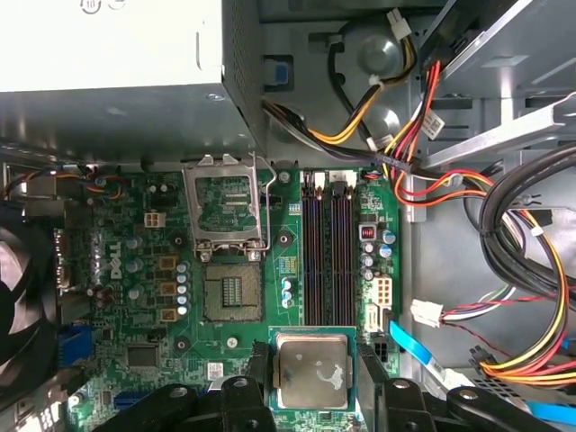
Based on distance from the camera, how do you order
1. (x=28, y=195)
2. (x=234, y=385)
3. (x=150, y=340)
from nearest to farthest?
1. (x=234, y=385)
2. (x=28, y=195)
3. (x=150, y=340)

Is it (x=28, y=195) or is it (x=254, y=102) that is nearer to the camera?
(x=254, y=102)

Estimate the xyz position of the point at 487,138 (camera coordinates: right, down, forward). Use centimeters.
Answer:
(8.6, -3.6, 15.3)

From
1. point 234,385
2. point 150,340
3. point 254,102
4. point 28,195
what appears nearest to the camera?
point 234,385

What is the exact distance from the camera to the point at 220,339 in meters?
0.254

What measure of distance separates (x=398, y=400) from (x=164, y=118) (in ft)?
0.437

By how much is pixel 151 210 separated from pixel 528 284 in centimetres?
24.8

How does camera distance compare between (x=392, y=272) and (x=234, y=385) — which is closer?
(x=234, y=385)

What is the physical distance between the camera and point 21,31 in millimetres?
110

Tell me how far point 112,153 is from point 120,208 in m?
0.045

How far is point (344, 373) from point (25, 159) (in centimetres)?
22.7

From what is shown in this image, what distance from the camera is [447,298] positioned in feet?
0.868

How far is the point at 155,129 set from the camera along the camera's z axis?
16.5cm

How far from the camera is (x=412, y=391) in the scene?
0.102m

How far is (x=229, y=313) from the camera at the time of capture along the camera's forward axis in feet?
0.825

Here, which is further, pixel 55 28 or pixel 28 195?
pixel 28 195

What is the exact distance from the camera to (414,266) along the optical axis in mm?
264

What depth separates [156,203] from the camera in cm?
25.1

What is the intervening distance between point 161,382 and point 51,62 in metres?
0.222

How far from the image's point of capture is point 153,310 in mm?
254

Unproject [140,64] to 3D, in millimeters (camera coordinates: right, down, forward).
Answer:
(-46, -48, 109)

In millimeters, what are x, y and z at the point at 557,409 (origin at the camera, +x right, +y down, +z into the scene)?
(150, 106, 197)

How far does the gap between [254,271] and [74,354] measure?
134 millimetres
